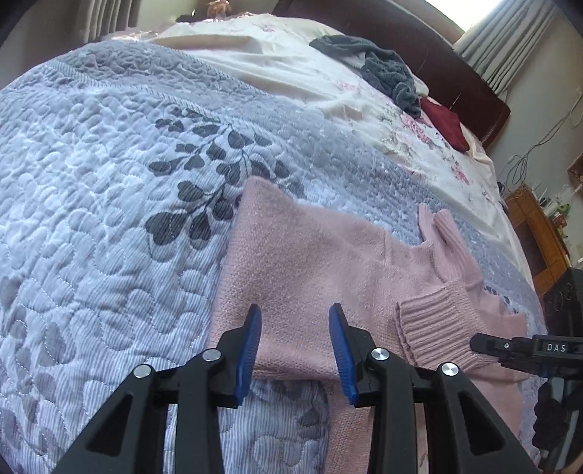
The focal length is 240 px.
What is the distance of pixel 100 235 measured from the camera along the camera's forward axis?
121mm

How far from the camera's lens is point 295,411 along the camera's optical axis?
0.391 feet

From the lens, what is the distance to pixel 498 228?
1.958 feet

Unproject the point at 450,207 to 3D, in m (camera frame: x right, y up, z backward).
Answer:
(0.371, 0.073, -0.461)

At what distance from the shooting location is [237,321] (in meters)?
0.130

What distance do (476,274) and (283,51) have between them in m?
0.740

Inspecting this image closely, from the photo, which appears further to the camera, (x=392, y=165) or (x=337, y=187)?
(x=392, y=165)

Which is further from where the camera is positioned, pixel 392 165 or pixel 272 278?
pixel 392 165

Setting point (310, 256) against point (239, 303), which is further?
point (310, 256)

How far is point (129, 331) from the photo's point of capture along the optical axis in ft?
0.337

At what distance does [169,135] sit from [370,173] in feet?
0.929

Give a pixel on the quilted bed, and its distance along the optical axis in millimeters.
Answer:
[101,187], 138 millimeters

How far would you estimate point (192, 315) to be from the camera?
131 millimetres

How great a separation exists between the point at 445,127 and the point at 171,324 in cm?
130.5

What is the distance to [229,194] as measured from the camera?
0.192 meters

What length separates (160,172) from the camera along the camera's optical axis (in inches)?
6.65

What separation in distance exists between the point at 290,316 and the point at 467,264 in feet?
1.100

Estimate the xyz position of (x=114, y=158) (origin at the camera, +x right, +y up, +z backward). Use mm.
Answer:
(-154, 70, -157)
